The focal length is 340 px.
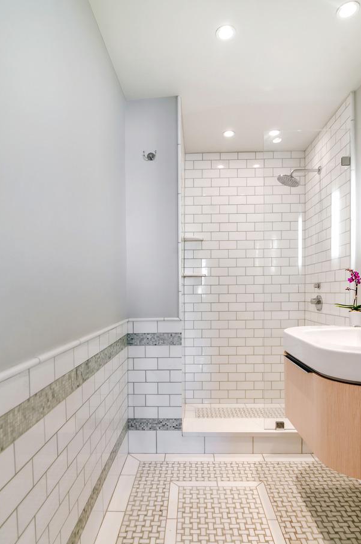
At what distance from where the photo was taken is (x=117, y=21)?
74.0 inches

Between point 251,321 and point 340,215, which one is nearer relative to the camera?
point 340,215

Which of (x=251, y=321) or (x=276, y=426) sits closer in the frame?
(x=276, y=426)

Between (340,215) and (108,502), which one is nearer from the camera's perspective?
(108,502)

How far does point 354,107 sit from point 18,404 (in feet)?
8.86

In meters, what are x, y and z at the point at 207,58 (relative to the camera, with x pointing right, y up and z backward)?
(0.16, 1.24, -2.13)

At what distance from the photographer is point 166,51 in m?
2.09

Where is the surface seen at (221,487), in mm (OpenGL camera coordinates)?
(253, -1316, -1972)

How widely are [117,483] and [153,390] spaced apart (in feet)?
2.10

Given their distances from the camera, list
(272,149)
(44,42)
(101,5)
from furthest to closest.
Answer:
(272,149)
(101,5)
(44,42)

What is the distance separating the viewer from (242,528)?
162 cm

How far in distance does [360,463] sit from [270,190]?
2.21 metres

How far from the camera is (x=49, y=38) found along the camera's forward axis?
1270 mm

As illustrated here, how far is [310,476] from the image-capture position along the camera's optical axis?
208cm

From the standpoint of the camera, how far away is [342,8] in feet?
5.82

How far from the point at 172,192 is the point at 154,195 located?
132 millimetres

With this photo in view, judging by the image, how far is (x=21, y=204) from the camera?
1.00 m

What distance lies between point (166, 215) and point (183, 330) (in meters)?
1.16

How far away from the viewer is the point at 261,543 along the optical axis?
1508 millimetres

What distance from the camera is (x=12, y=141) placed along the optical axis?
0.97 meters

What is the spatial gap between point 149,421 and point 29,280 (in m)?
1.78

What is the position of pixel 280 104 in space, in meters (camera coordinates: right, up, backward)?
(0.73, 1.21, -2.61)

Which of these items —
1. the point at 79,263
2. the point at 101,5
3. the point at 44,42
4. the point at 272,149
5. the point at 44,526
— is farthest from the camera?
the point at 272,149
